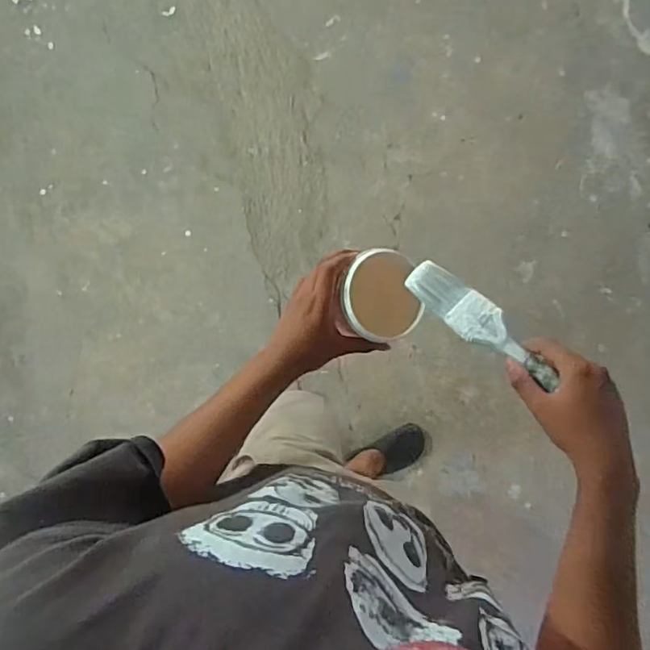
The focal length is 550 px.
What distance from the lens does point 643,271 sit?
61.68 inches

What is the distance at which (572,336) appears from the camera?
5.139ft

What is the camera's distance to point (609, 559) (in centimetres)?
48.4

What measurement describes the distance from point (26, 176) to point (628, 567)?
1.763 metres

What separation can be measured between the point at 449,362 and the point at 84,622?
55.67 inches

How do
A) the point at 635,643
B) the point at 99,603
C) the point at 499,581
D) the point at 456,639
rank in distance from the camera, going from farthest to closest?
the point at 499,581 > the point at 635,643 > the point at 456,639 > the point at 99,603

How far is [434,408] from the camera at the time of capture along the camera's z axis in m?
1.577

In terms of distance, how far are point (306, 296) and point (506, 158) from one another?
120.2 centimetres

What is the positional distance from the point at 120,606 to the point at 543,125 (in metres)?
1.675

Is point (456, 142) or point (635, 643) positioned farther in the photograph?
point (456, 142)

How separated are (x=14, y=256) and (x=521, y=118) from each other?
1.542 m

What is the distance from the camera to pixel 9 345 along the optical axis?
1606 millimetres

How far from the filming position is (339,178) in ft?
5.316

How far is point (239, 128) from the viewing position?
164.5 centimetres

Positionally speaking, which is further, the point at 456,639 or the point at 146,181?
the point at 146,181

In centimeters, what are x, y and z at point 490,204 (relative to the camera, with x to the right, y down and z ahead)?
(47.9, -34.8, 158.8)

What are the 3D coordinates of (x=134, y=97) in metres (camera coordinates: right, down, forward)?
(-0.579, -0.690, 1.670)

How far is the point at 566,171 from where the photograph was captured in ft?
5.149

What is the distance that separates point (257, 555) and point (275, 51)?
5.485 feet

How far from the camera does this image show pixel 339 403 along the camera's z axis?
1.567m

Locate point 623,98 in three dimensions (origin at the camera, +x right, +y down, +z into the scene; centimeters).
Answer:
(85.0, -64.3, 156.3)

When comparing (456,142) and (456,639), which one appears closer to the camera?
(456,639)

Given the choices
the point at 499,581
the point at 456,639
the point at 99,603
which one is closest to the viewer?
the point at 99,603
